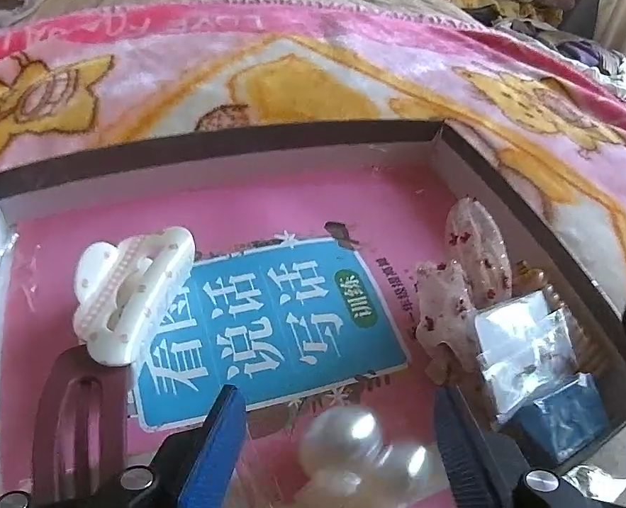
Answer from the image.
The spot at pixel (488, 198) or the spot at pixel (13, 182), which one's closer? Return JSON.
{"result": "spot at pixel (13, 182)"}
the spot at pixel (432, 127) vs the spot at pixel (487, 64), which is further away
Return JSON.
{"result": "spot at pixel (487, 64)"}
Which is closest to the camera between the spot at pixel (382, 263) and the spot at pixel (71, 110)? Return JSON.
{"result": "spot at pixel (382, 263)"}
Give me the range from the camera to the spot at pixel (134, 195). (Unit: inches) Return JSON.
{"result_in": 9.6}
